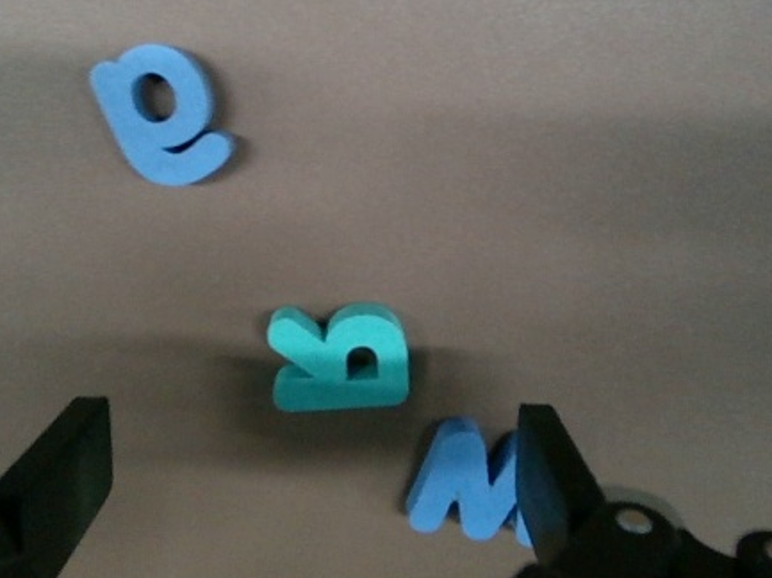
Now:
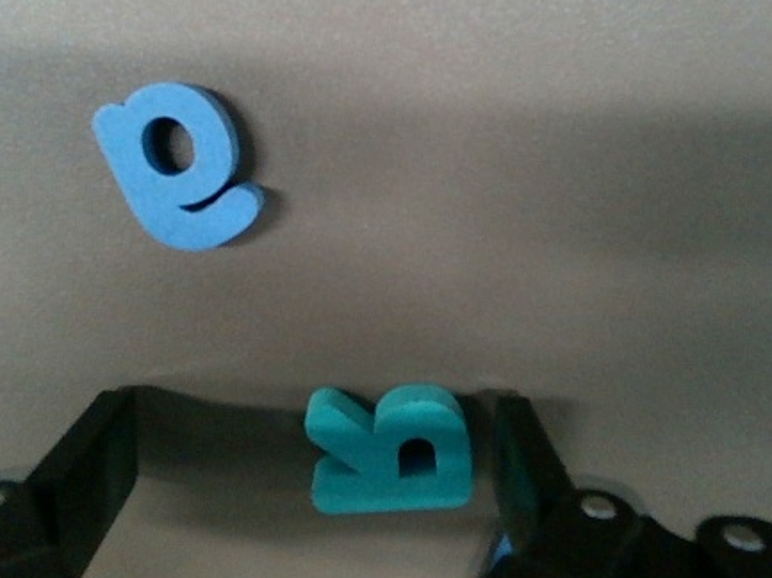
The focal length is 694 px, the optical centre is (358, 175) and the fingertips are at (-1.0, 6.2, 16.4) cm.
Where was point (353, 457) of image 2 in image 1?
[309, 364]
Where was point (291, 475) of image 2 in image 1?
[255, 383]
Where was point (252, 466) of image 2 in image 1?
[221, 375]
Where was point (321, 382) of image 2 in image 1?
[282, 301]
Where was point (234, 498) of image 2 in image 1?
[205, 403]
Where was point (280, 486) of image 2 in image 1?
[244, 393]
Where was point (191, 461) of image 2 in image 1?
[165, 374]
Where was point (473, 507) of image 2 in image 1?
[410, 407]
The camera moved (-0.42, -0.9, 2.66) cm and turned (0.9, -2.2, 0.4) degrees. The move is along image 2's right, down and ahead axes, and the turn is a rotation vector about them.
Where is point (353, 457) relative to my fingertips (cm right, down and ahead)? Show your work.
In image 1: (309, 364)
Lens distortion: small
With the camera's turn undone = (309, 364) rotated by (-0.9, 2.2, -0.4) degrees = (337, 376)
Parallax in y = 376 - 457 = -81 px
Pixels from centre = 376 - 175 = 201 px
Depth = (focal length × move down - pixels from centre × move ahead) / parallax = (694 × (-0.9) - 201 × 2.66) / (-81) = (-624.6 - 534.66) / (-81) = -1159.26 / (-81) = 14.3 cm
Right of the camera = (x - centre x) × depth / focal length = (353 - 358) × 14.3 / 694 = -0.1 cm
Down from the camera = (y - centre y) × depth / focal length = (457 - 175) × 14.3 / 694 = 5.8 cm
From the fingertips = (right, down, depth) - fingertips = (-0.1, 5.8, 14.3) - (-1.0, 6.2, 16.4) = (0.9, -0.4, -2.1) cm
Between the fingers? yes
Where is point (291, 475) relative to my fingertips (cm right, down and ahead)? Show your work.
In image 1: (255, 383)
Lens distortion: small
With the camera's turn undone = (255, 383) rotated by (-0.9, 2.2, -0.4) degrees = (283, 395)
Parallax in y = 395 - 475 = -80 px
Pixels from centre = 395 - 175 = 220 px
Depth = (focal length × move down - pixels from centre × move ahead) / parallax = (694 × (-0.9) - 220 × 2.66) / (-80) = (-624.6 - 585.2) / (-80) = -1209.8 / (-80) = 15.1 cm
Right of the camera = (x - centre x) × depth / focal length = (291 - 358) × 15.1 / 694 = -1.5 cm
Down from the camera = (y - centre y) × depth / focal length = (475 - 175) × 15.1 / 694 = 6.5 cm
From the fingertips = (right, down, depth) - fingertips = (-1.5, 6.5, 15.1) - (-1.0, 6.2, 16.4) = (-0.5, 0.3, -1.3) cm
Between the fingers? yes
